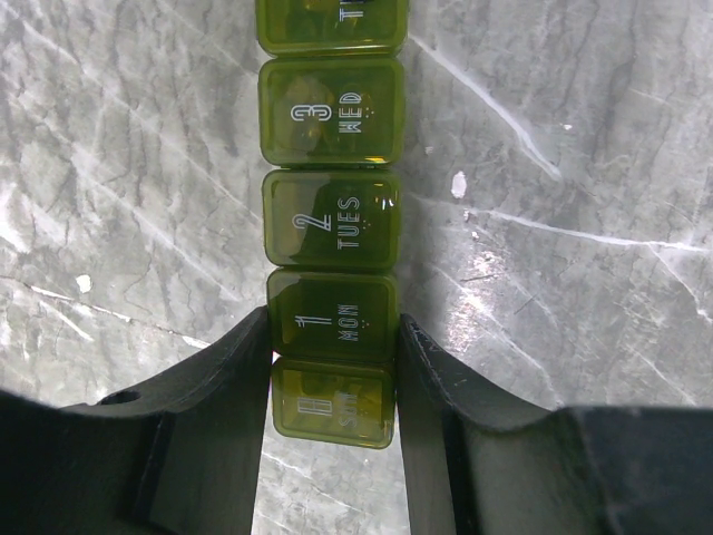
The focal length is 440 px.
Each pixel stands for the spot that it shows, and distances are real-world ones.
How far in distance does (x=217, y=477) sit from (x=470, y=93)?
0.127m

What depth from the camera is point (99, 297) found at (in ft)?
0.541

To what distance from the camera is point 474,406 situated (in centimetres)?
7.3

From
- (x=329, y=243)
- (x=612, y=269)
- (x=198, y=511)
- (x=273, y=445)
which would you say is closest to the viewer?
(x=198, y=511)

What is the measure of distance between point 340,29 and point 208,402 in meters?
0.096

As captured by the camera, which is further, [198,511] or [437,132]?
[437,132]

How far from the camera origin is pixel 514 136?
140 mm

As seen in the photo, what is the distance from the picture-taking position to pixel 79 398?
0.177 meters

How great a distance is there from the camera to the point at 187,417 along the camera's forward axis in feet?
0.224

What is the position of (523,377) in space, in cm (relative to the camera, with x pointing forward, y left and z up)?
(16.0, -6.2, -3.9)

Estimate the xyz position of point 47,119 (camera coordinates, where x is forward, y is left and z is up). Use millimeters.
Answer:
(150, 107, 52)

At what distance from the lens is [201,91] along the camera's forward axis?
0.144 m

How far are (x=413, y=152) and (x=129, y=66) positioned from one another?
99mm

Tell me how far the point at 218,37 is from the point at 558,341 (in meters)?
0.155

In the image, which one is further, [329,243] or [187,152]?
[187,152]

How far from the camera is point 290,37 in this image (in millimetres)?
116

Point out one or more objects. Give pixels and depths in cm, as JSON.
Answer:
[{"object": "containers", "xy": [332, 212], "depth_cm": 12.3}]

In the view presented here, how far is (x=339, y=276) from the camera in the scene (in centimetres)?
12.8
